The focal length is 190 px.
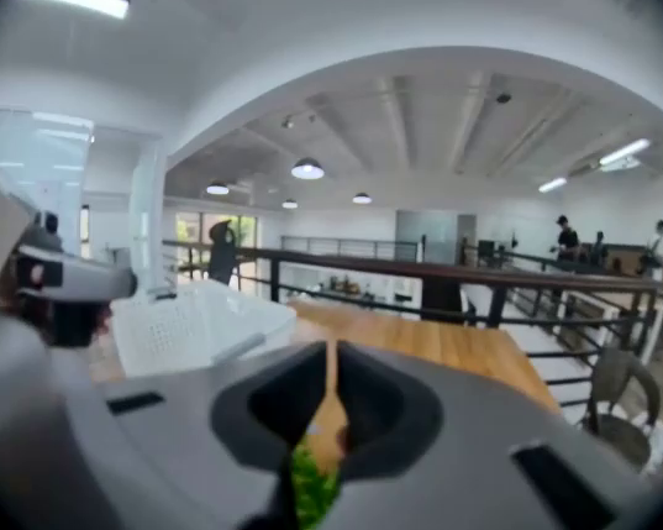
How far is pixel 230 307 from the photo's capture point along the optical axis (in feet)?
1.313

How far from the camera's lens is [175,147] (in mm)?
1785

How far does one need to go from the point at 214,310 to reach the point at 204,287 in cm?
7.9

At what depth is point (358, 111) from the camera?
314.9cm

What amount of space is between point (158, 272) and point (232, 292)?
2667mm

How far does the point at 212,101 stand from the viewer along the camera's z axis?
137.5 cm

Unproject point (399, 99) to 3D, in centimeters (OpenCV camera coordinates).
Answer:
(129.6, -309.1, 262.3)

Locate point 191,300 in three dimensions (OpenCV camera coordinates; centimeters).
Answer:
(-36.6, 9.9, 41.9)

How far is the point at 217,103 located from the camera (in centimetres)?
132.6

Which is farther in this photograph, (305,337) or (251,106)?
(251,106)

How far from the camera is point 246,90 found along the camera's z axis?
1.121m

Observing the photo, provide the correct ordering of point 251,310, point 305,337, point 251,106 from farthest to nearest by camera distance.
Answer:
point 251,106 > point 305,337 > point 251,310

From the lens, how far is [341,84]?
0.943 meters

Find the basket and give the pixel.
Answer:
(196,325)

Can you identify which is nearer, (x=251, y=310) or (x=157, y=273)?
(x=251, y=310)

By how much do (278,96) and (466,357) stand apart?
186.2 centimetres

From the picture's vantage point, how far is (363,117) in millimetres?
3338

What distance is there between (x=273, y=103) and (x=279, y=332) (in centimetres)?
167.7
